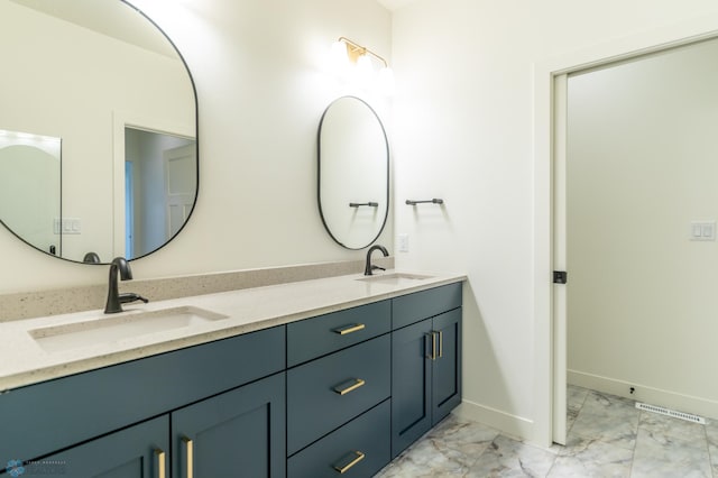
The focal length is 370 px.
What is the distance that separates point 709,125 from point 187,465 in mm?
3104

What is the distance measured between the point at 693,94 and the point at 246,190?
272 centimetres

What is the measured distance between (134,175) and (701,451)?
9.56 feet

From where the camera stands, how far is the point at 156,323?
4.19 feet

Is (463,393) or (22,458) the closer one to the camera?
(22,458)

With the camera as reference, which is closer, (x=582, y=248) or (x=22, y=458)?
(x=22, y=458)

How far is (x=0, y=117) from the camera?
3.71 ft

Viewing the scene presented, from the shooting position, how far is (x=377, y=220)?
2506mm

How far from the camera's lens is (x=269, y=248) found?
1.88 meters

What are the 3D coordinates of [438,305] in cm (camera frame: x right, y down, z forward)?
(43, 36, 202)

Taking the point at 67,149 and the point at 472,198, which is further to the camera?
the point at 472,198

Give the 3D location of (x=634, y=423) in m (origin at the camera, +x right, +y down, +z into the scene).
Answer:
(1.60, 1.07, 2.18)

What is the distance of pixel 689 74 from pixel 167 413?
3209mm

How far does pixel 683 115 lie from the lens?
232 cm

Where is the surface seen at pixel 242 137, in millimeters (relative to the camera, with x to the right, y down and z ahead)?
(-548, -479, 1768)

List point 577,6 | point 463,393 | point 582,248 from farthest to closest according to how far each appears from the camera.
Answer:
point 582,248, point 463,393, point 577,6

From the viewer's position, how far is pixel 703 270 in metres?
2.28

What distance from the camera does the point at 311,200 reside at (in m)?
2.10

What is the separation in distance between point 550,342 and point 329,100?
181cm

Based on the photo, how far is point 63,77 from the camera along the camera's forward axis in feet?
4.08

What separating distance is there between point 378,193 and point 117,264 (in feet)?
5.35

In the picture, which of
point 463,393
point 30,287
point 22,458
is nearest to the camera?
point 22,458

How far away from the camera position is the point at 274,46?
1.90m
